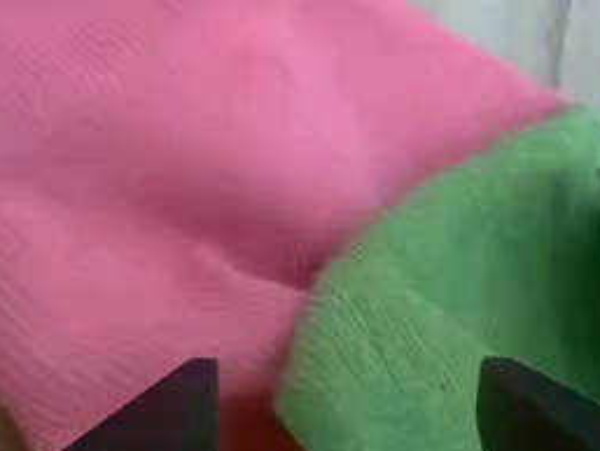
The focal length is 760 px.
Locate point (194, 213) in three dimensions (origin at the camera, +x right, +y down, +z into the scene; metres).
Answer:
(-0.021, -0.002, 0.151)

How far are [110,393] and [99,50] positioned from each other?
0.064 metres

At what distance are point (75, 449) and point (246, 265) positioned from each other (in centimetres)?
8.7

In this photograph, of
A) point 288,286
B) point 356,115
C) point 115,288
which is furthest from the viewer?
point 356,115

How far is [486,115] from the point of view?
0.230 meters

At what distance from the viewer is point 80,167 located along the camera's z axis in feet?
0.451

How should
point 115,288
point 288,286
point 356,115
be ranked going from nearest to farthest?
point 115,288 < point 288,286 < point 356,115

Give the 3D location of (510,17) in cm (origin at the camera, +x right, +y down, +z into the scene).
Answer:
(7.3, -7.2, 26.8)

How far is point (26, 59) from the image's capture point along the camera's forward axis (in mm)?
135

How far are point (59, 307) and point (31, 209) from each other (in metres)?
0.018

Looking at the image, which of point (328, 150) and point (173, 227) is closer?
point (173, 227)

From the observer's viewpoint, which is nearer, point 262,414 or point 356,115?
point 262,414

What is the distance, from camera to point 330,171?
0.583 ft

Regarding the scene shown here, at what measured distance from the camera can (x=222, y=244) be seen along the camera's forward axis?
0.512 ft

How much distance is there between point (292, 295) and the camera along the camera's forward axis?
0.522ft

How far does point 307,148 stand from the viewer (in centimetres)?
17.3

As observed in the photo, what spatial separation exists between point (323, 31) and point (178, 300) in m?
0.085

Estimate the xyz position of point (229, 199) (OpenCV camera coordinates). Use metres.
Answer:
(-0.015, -0.005, 0.156)

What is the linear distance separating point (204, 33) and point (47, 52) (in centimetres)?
3.5

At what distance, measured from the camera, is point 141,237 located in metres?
0.144

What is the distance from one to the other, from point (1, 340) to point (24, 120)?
0.038 meters

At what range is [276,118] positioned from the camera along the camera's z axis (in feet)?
0.549

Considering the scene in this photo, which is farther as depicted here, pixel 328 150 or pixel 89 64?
pixel 328 150
